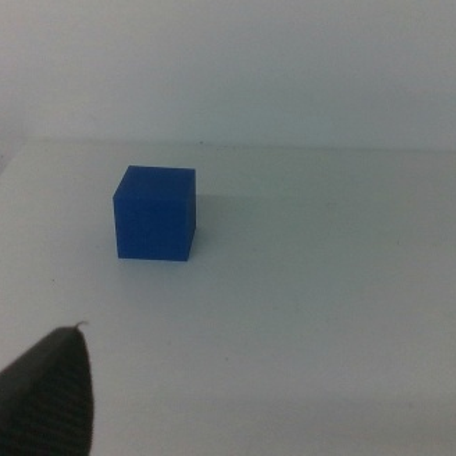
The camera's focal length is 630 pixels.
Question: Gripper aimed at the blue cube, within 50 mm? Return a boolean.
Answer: False

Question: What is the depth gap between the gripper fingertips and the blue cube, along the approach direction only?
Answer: 305 mm.

